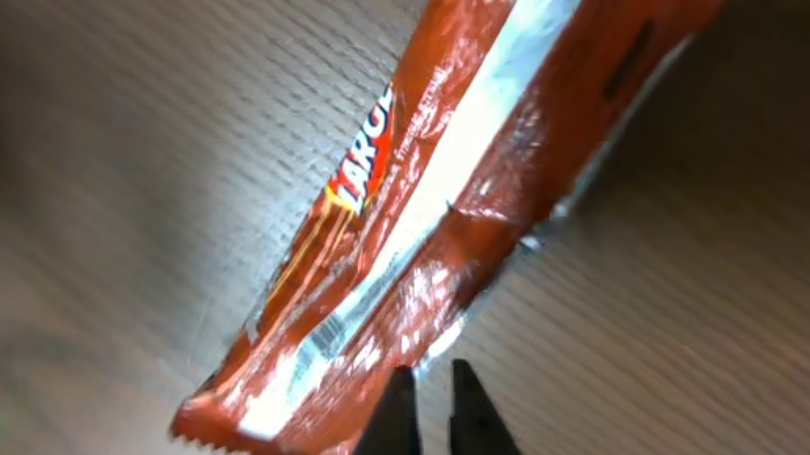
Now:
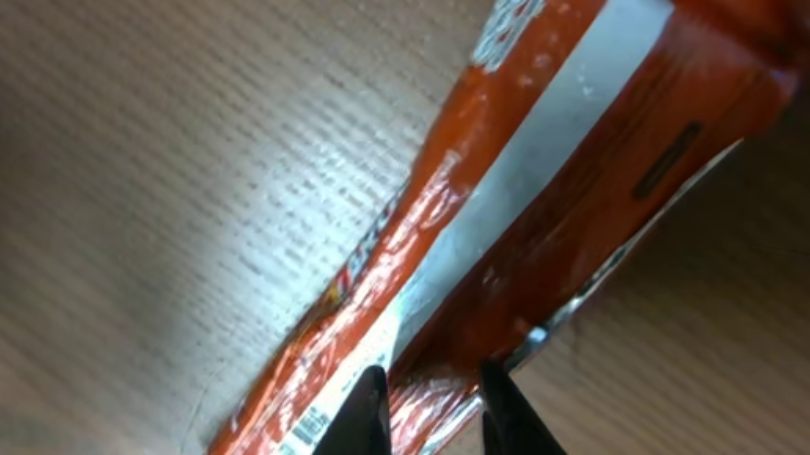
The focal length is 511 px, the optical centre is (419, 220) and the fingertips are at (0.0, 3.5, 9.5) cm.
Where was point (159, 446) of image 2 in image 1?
[171, 356]
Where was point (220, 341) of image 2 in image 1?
[223, 251]
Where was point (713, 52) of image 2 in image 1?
out of view
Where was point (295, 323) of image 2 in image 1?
[296, 231]
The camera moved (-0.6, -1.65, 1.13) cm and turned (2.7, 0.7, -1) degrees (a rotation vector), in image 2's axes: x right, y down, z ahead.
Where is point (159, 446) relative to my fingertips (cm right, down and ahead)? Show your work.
Match in image 1: (171, 356)
Lens distortion: small
With the camera's turn undone = (171, 356) rotated by (-2.7, -0.7, 1) degrees = (157, 379)
Shift in y = 379 − 446 = -67 px
Pixels from centre = 379 − 220 = 159 px
Depth = (focal length × move down − pixels from centre × move ahead) / shift = (511 × (-1.65) − 159 × 1.13) / (-67) = (-843.15 − 179.67) / (-67) = -1022.82 / (-67) = 15.3 cm
Right of the camera = (x − centre x) × depth / focal length = (159 − 419) × 15.3 / 511 = -7.8 cm
Down from the camera = (y − centre y) × depth / focal length = (446 − 220) × 15.3 / 511 = 6.8 cm
Offset = (right, down, depth) − fingertips = (-7.8, 6.8, 15.3) − (0.0, 3.5, 9.5) = (-7.8, 3.3, 5.8) cm
Between the fingers? no
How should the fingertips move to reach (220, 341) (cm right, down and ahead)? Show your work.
Match in image 1: (223, 251)
Lens distortion: small
With the camera's turn undone = (223, 251) rotated by (-2.7, -0.7, 1) degrees = (214, 272)
Shift in y = 272 − 341 = -69 px
Pixels from centre = 272 − 220 = 52 px
Depth = (focal length × move down − pixels from centre × move ahead) / shift = (511 × (-1.65) − 52 × 1.13) / (-69) = (-843.15 − 58.76) / (-69) = -901.91 / (-69) = 13.1 cm
Right of the camera = (x − centre x) × depth / focal length = (220 − 419) × 13.1 / 511 = -5.1 cm
Down from the camera = (y − centre y) × depth / focal length = (341 − 220) × 13.1 / 511 = 3.1 cm
Offset = (right, down, depth) − fingertips = (-5.1, 3.1, 13.1) − (0.0, 3.5, 9.5) = (-5.1, -0.4, 3.6) cm
Between the fingers? no
